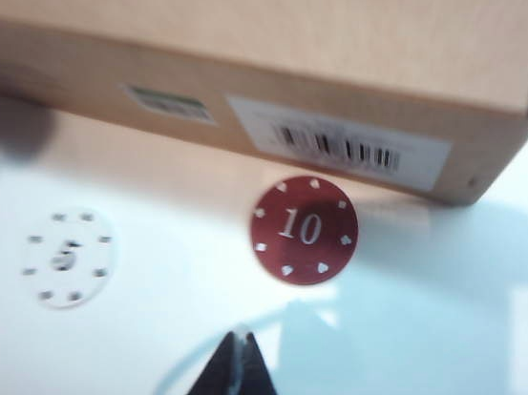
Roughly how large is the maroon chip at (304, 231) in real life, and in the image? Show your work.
True size: about 3.7 cm
Edges: (304, 176), (304, 283)
Apparent size = 283 - 176 = 107 px
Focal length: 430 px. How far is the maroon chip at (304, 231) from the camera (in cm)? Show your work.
Distance = focal length * true size / apparent size = 430 * 3.7 / 107 = 14.9 cm
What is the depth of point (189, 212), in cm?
16.4
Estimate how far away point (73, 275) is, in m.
0.16
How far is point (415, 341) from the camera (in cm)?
13.6
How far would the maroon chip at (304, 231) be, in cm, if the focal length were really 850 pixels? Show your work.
Distance = focal length * true size / apparent size = 850 * 3.7 / 107 = 29.4 cm
